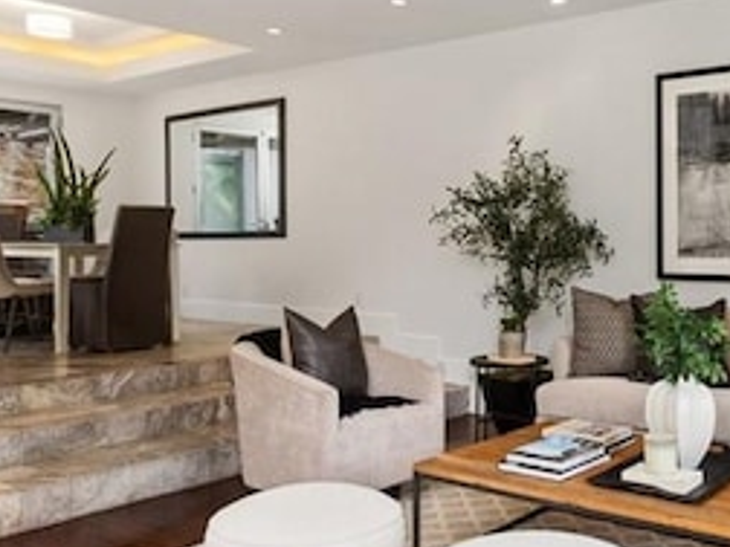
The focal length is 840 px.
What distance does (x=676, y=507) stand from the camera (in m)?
2.53

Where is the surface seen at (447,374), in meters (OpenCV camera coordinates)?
(0.65, 0.75, 6.30)

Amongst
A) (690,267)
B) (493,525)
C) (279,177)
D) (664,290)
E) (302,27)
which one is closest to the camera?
(664,290)

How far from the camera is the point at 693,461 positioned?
2.83 metres

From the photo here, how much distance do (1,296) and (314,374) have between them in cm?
308

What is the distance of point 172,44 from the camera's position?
777cm

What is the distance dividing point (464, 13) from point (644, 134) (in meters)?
1.41

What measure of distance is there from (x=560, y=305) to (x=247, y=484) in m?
2.30

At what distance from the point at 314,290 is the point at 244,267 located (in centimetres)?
106

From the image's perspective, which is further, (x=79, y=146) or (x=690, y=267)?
(x=79, y=146)

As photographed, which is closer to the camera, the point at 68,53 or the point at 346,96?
the point at 346,96

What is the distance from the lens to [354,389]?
14.4 feet

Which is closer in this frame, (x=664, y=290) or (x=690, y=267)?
(x=664, y=290)

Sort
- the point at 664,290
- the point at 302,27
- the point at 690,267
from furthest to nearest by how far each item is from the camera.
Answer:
the point at 302,27
the point at 690,267
the point at 664,290

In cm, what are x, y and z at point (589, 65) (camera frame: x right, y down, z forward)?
(149, -138, 531)

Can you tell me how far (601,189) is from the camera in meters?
5.28

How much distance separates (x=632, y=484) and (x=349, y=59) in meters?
4.97

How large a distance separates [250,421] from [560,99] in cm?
289

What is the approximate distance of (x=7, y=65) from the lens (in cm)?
793

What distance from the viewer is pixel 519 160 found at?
5.65 metres

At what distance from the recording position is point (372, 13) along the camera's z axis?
5476mm

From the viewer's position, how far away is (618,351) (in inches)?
172

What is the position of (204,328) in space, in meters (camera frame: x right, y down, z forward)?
(-1.31, 0.46, 7.83)
